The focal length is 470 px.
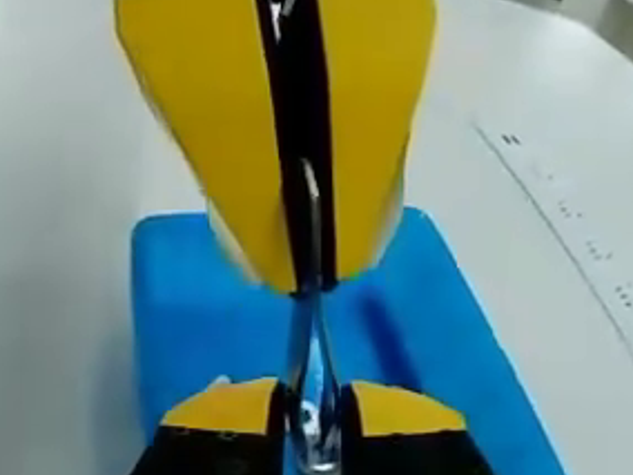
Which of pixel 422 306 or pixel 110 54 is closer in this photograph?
pixel 422 306

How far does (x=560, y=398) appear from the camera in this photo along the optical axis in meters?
0.207

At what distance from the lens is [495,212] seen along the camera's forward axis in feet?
0.974

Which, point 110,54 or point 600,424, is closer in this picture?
point 600,424

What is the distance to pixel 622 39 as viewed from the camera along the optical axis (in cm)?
222.2

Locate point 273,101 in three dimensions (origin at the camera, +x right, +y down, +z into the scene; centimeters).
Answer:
(-0.6, -2.0, 6.6)

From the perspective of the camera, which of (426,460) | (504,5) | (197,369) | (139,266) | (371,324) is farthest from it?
(504,5)

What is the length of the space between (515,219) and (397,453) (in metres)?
0.253

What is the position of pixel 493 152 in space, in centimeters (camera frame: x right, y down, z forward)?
(14.0, -6.4, 35.0)

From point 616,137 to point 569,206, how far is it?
20.6 centimetres

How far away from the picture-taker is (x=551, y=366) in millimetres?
220

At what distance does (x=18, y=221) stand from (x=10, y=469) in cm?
12.5

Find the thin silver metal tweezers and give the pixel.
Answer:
[310,297]

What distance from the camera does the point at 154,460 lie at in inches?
2.85

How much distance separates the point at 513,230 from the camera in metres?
0.288

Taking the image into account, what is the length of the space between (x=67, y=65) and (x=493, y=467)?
0.363m

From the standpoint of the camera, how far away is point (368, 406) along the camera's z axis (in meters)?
0.098

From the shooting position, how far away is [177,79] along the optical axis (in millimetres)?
61
